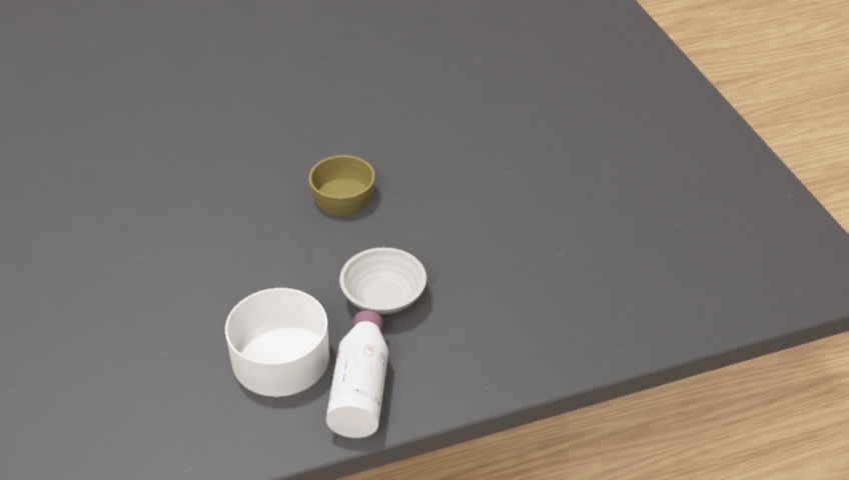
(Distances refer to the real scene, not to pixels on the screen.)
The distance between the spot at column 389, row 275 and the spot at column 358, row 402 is 212mm.
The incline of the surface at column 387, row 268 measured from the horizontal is 48°.
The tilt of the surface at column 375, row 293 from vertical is 90°.
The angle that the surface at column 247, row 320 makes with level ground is 89°.
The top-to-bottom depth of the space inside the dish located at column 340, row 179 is 31mm.
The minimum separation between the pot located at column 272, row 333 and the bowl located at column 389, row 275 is 38mm.
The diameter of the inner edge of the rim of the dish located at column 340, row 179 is 72mm.
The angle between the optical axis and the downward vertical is 46°.
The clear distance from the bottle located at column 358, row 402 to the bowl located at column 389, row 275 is 11mm.
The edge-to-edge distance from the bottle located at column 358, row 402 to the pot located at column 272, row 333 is 12mm.
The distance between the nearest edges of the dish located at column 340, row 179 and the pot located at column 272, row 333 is 165mm.
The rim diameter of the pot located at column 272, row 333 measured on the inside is 98mm.
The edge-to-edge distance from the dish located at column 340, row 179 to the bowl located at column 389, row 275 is 87mm.
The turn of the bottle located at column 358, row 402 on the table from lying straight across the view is 85°.
